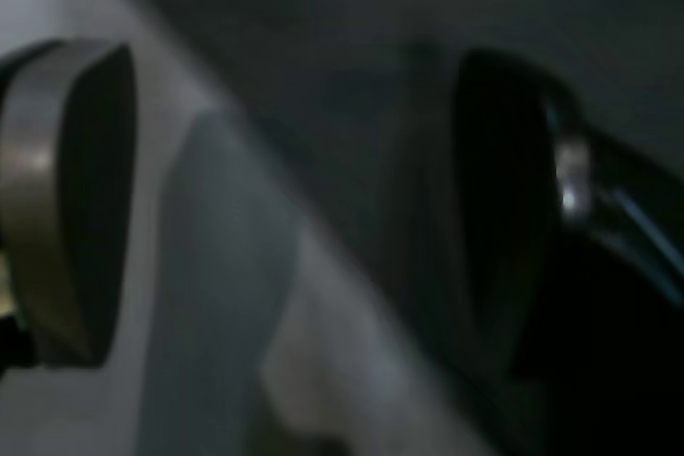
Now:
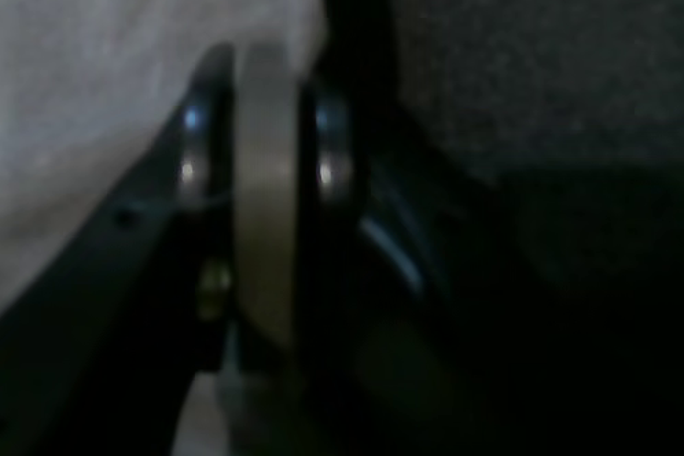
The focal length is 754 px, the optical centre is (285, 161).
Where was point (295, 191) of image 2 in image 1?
moved
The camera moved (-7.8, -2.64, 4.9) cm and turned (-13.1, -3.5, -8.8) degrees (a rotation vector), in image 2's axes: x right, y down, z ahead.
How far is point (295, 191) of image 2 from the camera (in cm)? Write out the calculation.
Match in image 1: it moved, so can't triangulate
Depth ≈ 9.2 cm
